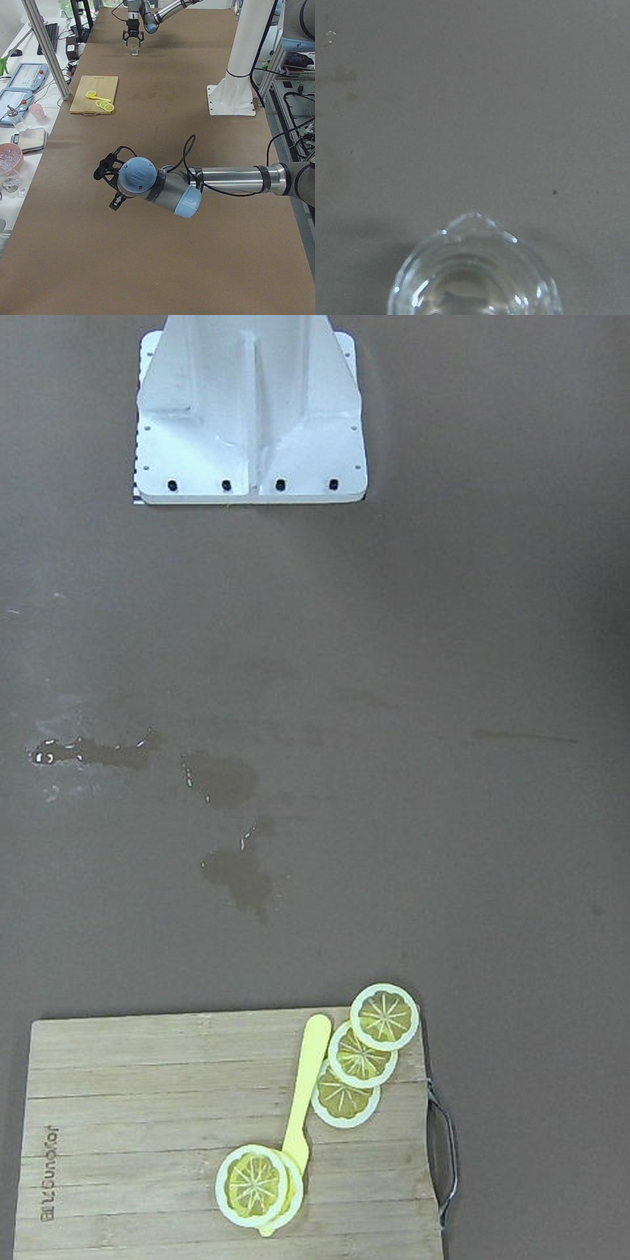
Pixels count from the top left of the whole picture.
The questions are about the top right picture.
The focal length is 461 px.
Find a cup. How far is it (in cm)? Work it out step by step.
Position in the image: (473, 289)
Opposite edges: (398, 272), (549, 272)
Span in the image = 549 - 398 = 151 px
True span ~ 6.4 cm
Depth = focal length * true span / span in the image = 461 * 6.4 / 151 = 19.5 cm
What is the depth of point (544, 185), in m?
0.214
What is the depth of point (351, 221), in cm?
20.0
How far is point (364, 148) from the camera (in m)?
0.216
